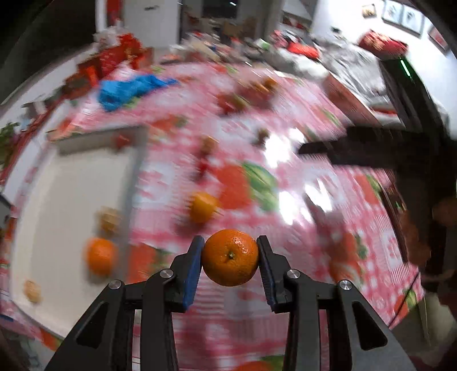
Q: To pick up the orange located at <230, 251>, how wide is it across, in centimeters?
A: 3.3 cm
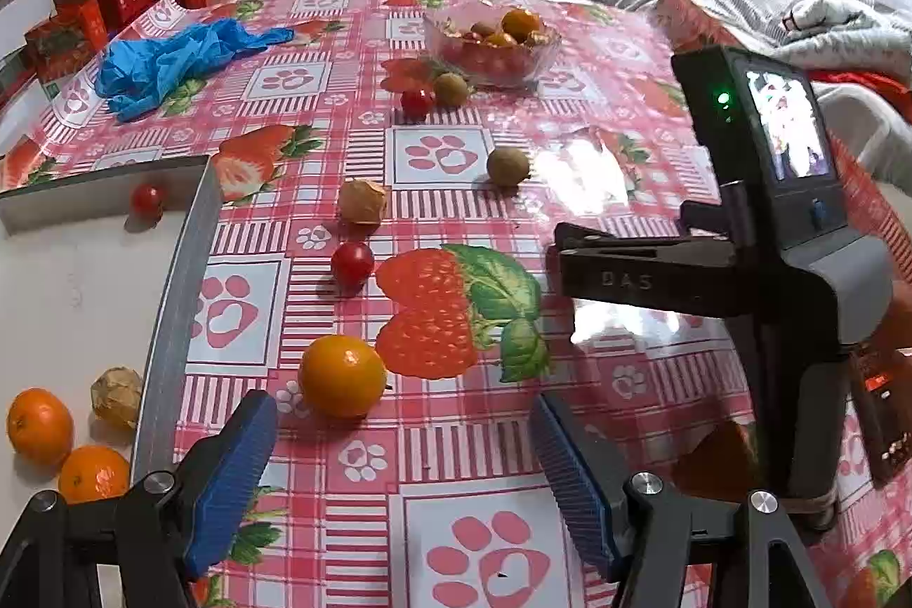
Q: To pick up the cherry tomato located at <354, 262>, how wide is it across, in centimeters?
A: 2.2 cm
